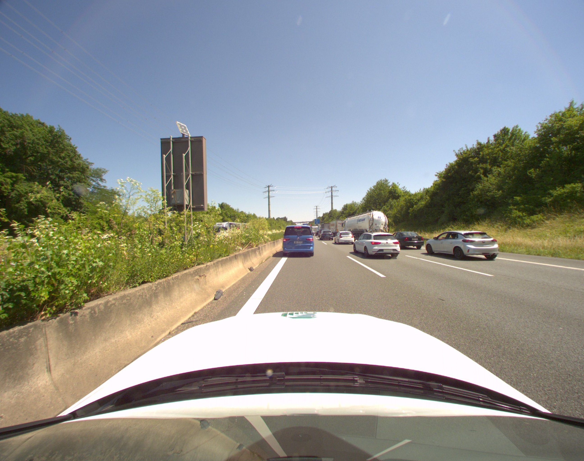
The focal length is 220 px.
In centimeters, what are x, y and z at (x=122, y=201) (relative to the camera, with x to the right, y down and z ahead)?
(-298, -47, 374)

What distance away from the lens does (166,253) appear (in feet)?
13.3

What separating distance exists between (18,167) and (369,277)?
162 ft

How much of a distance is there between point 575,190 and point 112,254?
27976 mm

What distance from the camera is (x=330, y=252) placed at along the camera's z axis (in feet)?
50.7

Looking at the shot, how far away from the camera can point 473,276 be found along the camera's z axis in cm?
693

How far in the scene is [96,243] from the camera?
250 centimetres

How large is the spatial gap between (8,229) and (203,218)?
17.4 ft

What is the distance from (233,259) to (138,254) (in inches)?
139

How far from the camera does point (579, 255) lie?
10564mm

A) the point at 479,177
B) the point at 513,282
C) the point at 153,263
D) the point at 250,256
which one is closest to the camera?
the point at 153,263

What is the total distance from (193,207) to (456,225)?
30.6m

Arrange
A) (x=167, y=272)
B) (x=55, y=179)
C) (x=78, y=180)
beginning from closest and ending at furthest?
(x=167, y=272) → (x=55, y=179) → (x=78, y=180)

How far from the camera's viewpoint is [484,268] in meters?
8.40

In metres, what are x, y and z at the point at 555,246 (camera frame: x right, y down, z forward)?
(14.56, 0.95, 12.27)

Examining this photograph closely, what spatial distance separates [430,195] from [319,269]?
33.6 meters

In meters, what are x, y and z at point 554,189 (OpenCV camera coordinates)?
(22.02, -3.38, 18.65)

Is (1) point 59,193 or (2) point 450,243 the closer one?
(1) point 59,193

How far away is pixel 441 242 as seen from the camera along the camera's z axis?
12.4m

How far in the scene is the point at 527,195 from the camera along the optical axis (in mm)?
21947

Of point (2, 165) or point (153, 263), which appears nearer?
point (153, 263)

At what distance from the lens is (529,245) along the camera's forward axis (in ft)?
44.6
